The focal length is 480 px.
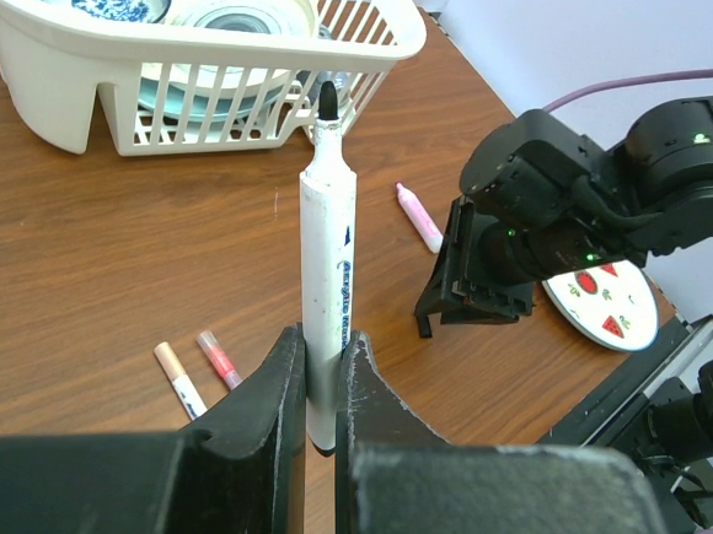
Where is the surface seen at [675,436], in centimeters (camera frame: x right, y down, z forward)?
(34.1, 18.2, 51.2)

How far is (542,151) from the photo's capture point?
0.285 metres

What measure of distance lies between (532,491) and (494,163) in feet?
0.960

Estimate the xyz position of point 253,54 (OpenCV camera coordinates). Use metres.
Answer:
(-0.081, -0.168, 0.374)

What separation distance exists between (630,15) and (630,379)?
0.540m

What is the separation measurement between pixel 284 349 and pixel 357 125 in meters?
0.548

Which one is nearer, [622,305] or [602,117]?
[622,305]

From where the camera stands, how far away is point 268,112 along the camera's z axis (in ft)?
1.636

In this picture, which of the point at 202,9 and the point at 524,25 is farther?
the point at 524,25

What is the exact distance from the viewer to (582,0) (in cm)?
76.1

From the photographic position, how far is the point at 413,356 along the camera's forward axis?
470 millimetres

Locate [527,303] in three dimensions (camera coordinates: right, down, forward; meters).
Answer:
(0.149, 0.032, 0.418)

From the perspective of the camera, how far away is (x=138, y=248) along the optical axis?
409 mm

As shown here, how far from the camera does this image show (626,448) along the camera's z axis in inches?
20.38

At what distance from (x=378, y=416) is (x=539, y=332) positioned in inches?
20.86

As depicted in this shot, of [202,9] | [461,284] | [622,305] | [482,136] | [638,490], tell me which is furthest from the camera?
[482,136]

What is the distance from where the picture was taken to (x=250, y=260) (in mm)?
448

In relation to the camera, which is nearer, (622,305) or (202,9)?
(202,9)

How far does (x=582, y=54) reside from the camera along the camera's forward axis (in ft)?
2.568

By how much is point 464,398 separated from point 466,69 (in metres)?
0.619

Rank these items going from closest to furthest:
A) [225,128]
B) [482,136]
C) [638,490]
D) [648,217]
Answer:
[638,490], [648,217], [225,128], [482,136]

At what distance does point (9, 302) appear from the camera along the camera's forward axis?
344 millimetres

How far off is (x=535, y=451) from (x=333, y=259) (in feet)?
0.258
